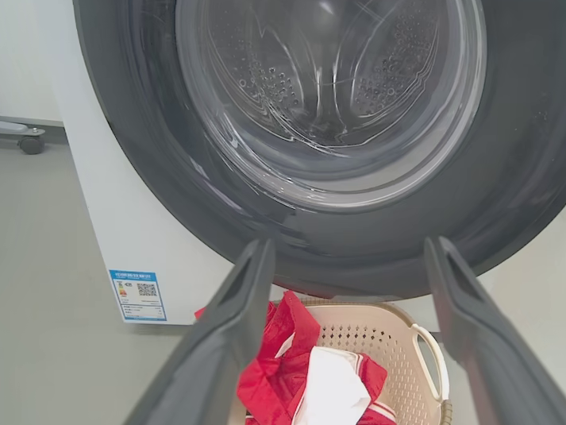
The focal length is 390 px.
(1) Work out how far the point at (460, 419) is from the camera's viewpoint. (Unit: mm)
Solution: Maybe 564 mm.
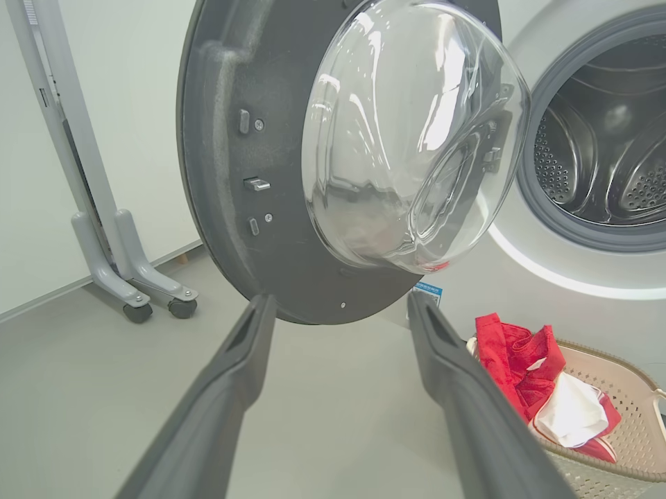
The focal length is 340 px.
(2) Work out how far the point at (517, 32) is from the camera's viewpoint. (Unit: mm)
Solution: Maybe 510 mm.
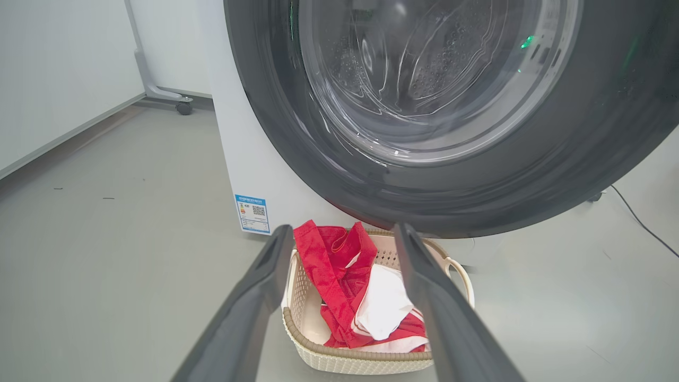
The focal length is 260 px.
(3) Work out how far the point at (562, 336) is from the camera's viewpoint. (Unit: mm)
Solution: Maybe 514 mm.
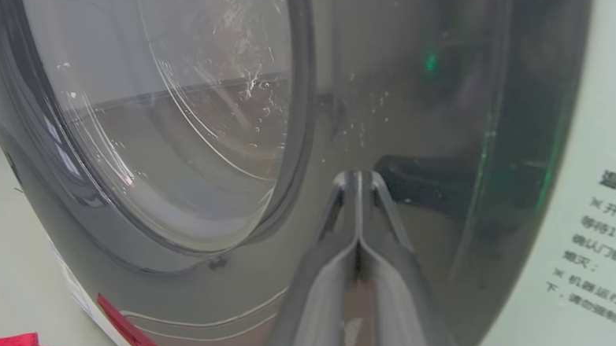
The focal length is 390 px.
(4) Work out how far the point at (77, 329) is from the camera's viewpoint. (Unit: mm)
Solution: Maybe 636 mm.
